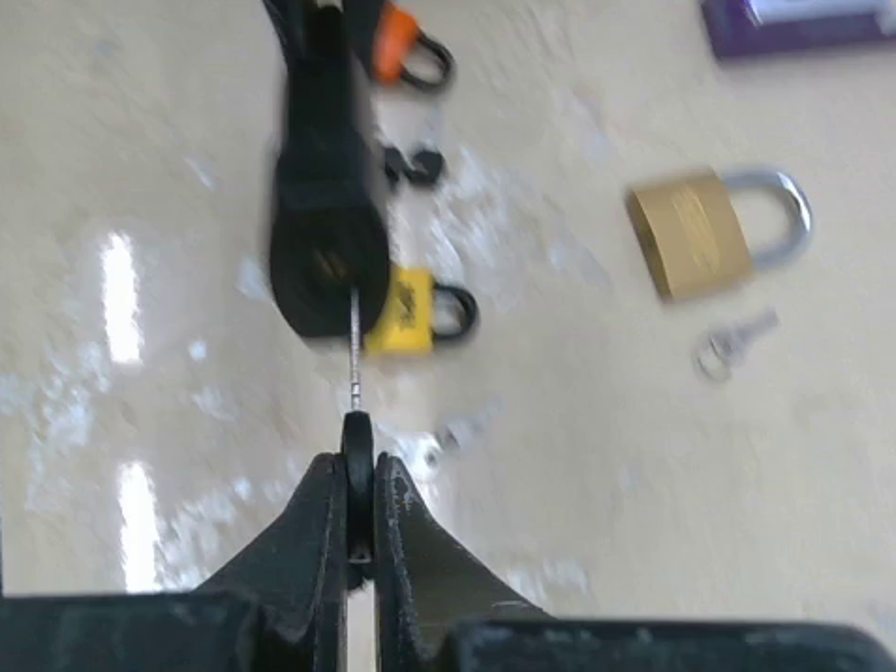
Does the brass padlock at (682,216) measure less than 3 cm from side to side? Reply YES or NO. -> NO
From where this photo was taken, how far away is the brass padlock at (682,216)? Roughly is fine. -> About 40 cm.
